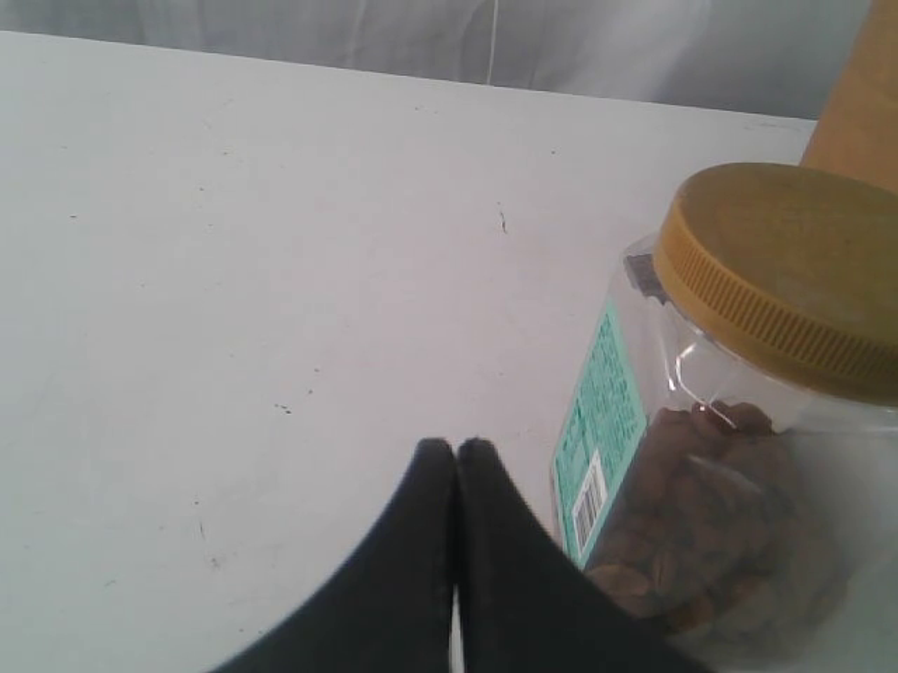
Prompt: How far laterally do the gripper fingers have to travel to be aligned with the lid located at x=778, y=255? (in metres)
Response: right: 0.085

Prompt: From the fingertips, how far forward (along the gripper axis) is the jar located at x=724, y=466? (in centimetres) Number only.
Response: 6.0

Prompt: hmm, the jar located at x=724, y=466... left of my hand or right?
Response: right

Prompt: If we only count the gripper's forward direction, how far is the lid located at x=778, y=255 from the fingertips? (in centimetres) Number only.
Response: 7.4

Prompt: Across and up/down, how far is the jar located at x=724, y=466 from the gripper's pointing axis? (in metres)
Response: right: 0.073, then down: 0.035

